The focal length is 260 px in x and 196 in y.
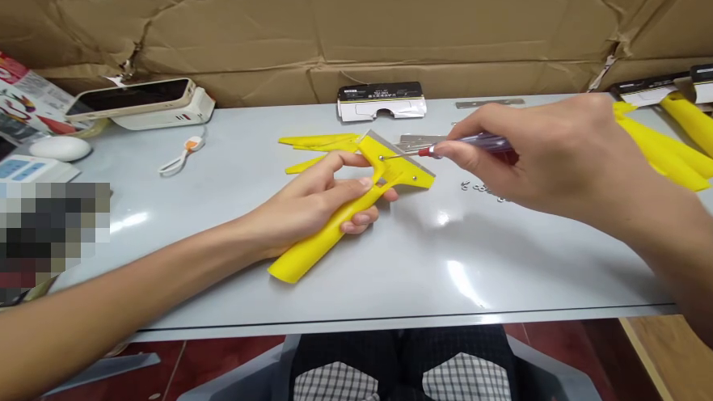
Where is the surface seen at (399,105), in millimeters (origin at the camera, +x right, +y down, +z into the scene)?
(60, -170, 351)

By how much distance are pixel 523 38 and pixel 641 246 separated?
0.356 m

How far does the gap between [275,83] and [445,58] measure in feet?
0.786

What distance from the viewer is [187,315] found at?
0.825ft

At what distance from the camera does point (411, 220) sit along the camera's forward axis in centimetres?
25.8

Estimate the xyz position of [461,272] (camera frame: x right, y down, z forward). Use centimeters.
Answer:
(9.5, 8.7, 22.1)

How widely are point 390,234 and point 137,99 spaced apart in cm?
47.2

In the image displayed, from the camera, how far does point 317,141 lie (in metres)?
0.343

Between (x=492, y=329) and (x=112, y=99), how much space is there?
76.0cm

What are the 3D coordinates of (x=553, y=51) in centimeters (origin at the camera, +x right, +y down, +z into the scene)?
(25.8, -26.2, 31.5)

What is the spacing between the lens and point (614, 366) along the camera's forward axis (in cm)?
68.7

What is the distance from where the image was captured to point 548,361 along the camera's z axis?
1.215ft

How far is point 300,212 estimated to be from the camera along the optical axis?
0.670 ft

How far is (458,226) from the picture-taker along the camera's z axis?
9.66 inches

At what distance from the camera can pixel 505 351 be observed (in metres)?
0.390

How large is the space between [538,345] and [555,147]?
3.735 ft

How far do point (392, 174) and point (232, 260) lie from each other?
0.166 meters

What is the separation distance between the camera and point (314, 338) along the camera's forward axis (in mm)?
465
